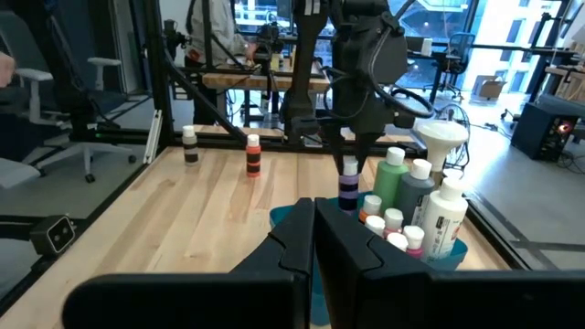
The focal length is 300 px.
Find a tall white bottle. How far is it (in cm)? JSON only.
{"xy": [448, 205], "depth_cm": 39.3}
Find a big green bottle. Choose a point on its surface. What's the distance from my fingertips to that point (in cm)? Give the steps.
Where the fingertips would meet: at (319, 214), depth ≈ 10.9 cm
Big green bottle: at (393, 167), depth ≈ 48.2 cm
Forward = object depth - fingertip depth = 48.2 - 10.9 = 37.3 cm
Right of the fingertips ≈ 15.7 cm
Down from the fingertips ≈ -1.2 cm
Straight-line distance = √(forward² + right² + down²) = √(37.3² + 15.7² + (-1.2)²) = 40.5 cm
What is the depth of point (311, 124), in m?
0.43
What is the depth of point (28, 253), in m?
0.50
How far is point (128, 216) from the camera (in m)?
0.55
